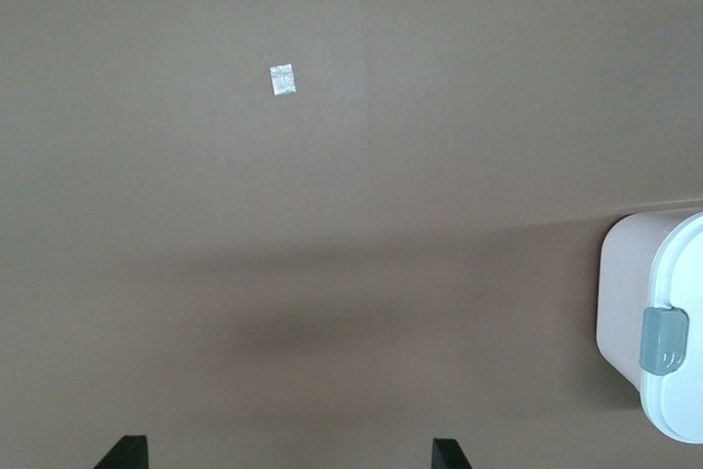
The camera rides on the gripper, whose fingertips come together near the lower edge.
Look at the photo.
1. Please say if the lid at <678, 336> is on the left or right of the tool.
My answer: right.
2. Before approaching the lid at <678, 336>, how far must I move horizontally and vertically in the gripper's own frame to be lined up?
Move 34.0 cm to the right and 2.7 cm down.
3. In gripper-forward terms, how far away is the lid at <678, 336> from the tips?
About 27.7 cm, forward only.
